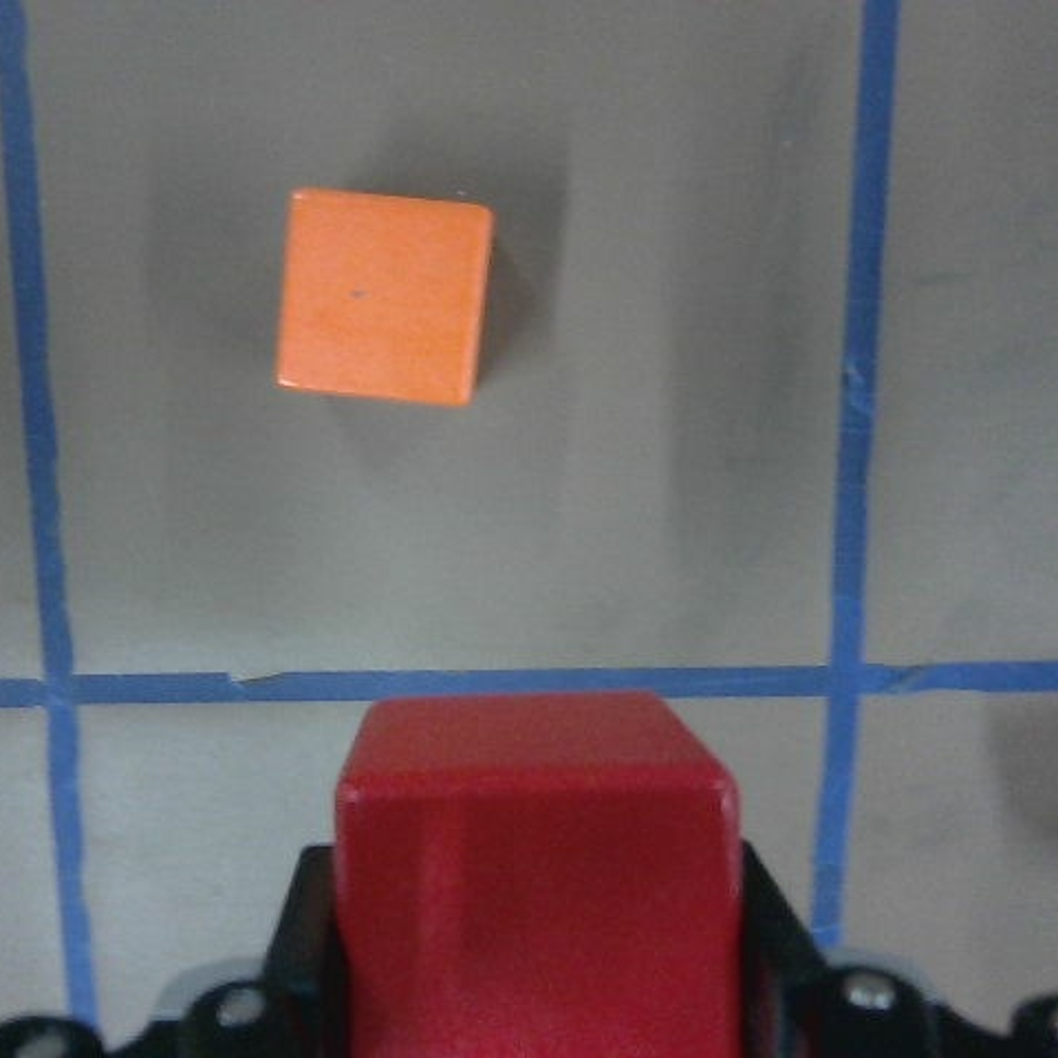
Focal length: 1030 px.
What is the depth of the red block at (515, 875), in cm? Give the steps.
Real span: about 4.9 cm
Edge pixels: (338, 875), (739, 875)
Span in pixels = 739 - 338 = 401 px
Depth = focal length * real span / span in pixels = 1030 * 4.9 / 401 = 12.6 cm
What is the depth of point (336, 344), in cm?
25.3
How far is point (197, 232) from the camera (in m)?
0.297
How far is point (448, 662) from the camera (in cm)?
31.9
